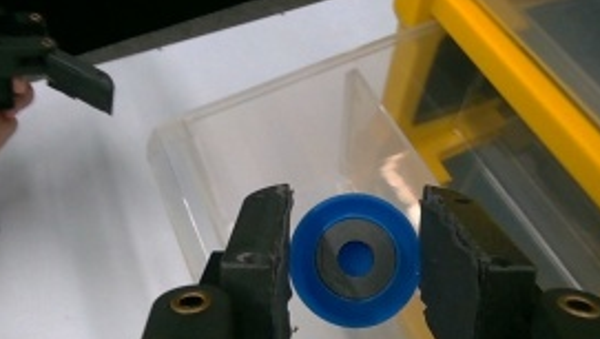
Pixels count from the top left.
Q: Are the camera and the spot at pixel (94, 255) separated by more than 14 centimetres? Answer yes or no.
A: yes
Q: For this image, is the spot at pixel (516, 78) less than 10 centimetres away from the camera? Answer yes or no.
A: no
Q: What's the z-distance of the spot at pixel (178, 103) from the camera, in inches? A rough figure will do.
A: I'd estimate 17 inches.
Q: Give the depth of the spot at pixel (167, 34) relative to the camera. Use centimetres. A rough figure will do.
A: Approximately 130 centimetres.
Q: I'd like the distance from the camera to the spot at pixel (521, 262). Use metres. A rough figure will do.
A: About 0.07 metres from the camera.
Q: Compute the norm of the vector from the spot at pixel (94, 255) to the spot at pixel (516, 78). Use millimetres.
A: Best guess: 303 millimetres.
